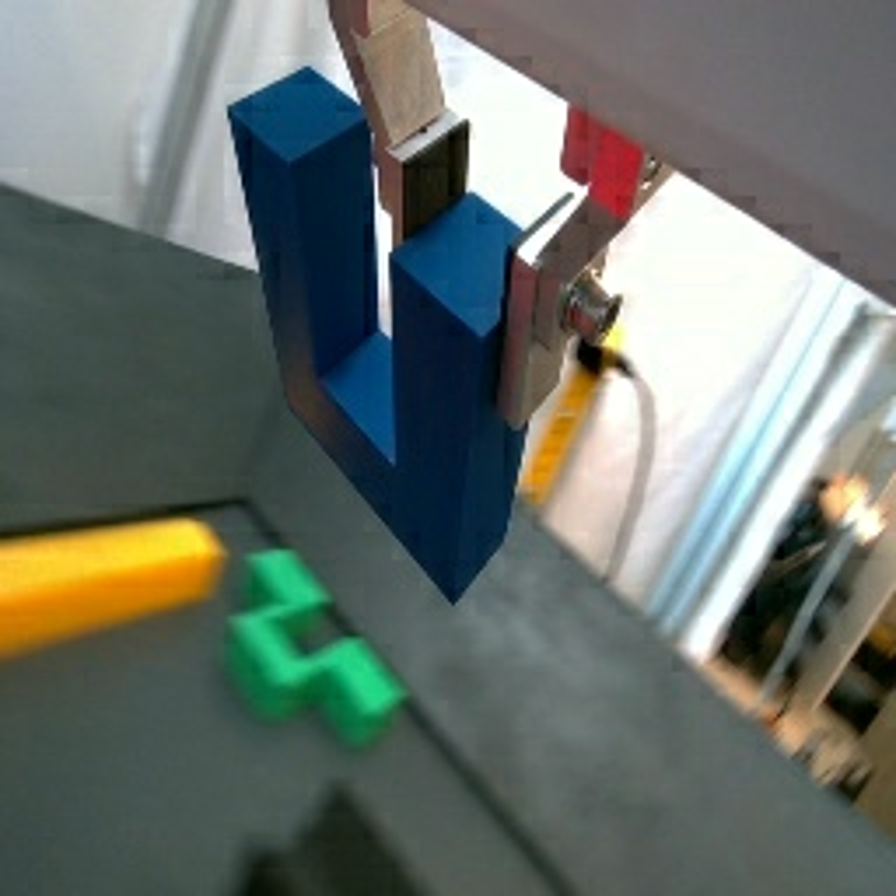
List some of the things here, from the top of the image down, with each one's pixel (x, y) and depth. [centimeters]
green block: [274, 575], 49.8 cm
yellow block: [54, 589], 35.5 cm
green block: [278, 680], 41.0 cm
green block: [362, 698], 44.6 cm

